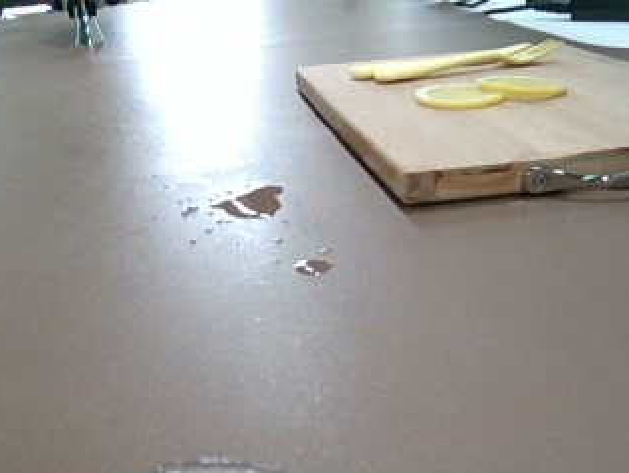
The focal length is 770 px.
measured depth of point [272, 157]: 49cm
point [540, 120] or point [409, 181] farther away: Point [540, 120]
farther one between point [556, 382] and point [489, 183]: Point [489, 183]
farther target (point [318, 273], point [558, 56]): Point [558, 56]
